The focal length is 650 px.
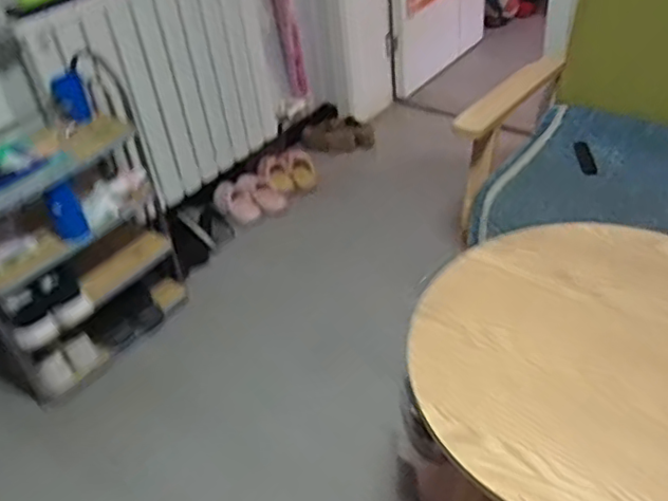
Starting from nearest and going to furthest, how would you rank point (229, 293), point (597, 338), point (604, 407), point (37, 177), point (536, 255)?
1. point (604, 407)
2. point (597, 338)
3. point (536, 255)
4. point (37, 177)
5. point (229, 293)

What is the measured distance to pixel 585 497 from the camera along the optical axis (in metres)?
0.737

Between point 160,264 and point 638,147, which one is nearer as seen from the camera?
point 638,147

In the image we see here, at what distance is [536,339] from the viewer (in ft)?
3.061

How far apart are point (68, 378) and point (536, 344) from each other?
1.283 m

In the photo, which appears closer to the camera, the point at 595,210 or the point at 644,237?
the point at 644,237

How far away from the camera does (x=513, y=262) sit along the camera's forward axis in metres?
1.074

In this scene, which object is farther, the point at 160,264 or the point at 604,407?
the point at 160,264

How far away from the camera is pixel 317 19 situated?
8.514 ft

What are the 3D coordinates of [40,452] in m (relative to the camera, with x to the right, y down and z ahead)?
(-0.816, 0.569, 1.881)

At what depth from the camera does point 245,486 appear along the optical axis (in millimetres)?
1343

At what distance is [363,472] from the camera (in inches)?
54.43

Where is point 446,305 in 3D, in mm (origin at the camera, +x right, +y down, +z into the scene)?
(177, 87, 1005)

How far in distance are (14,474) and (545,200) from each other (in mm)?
1626

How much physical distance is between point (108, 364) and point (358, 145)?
1223 millimetres

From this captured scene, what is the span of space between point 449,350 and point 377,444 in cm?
61.1

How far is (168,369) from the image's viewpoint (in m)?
1.937

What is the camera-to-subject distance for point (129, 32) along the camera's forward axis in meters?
1.898

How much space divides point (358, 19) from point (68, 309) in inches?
67.25

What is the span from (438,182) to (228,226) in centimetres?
79.7

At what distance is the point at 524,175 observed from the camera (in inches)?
64.03

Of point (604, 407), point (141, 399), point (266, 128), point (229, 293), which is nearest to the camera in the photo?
point (604, 407)

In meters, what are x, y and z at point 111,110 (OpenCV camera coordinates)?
(-0.575, -0.364, 1.764)
